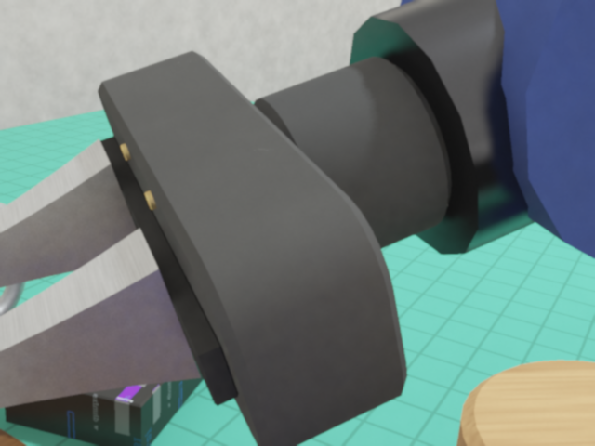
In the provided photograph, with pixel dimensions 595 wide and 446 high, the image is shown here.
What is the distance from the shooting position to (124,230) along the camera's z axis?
0.788 feet

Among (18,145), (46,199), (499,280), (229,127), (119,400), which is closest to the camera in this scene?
(229,127)

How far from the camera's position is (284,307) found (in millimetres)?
154

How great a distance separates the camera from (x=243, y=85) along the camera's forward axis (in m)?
3.300

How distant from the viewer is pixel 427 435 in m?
0.380

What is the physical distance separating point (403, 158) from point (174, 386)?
0.697 feet

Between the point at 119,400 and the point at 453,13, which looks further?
the point at 119,400

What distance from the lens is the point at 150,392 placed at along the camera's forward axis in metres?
0.349

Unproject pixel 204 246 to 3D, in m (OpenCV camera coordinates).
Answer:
(-0.020, 0.005, 0.159)

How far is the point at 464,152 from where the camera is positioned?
20.7 centimetres

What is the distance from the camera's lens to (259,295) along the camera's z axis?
0.501 feet

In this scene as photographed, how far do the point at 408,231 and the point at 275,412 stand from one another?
0.083m

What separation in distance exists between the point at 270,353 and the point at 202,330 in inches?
0.88

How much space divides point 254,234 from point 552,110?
0.089 metres

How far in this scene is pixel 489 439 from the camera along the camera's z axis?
4.87 inches

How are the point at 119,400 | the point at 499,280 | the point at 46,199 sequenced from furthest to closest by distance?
the point at 499,280, the point at 119,400, the point at 46,199

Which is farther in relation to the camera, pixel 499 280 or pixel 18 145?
pixel 18 145

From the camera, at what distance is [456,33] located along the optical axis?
21.0cm

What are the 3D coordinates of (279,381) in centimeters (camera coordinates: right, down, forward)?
(-0.4, 3.4, 16.0)

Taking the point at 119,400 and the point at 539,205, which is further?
the point at 119,400

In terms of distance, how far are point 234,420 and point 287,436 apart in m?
0.220

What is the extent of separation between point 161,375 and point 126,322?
20mm

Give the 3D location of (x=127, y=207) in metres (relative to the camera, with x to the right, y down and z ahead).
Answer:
(-0.054, -0.005, 0.237)
